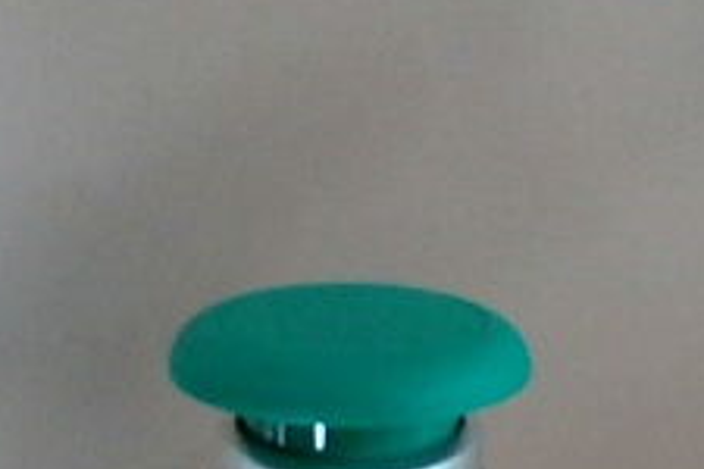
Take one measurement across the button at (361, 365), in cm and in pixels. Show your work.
Real size ~ 3.7 cm
Edge pixels: (170, 365), (533, 365)
Apparent size = 533 - 170 = 363 px
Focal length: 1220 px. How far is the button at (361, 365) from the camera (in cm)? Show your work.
Distance from the camera = focal length * real size / apparent size = 1220 * 3.7 / 363 = 12.4 cm
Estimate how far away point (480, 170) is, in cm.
30.0
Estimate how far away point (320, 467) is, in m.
0.120
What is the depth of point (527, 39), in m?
0.289
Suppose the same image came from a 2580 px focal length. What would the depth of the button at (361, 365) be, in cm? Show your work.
Distance from the camera = focal length * real size / apparent size = 2580 * 3.7 / 363 = 26.3 cm
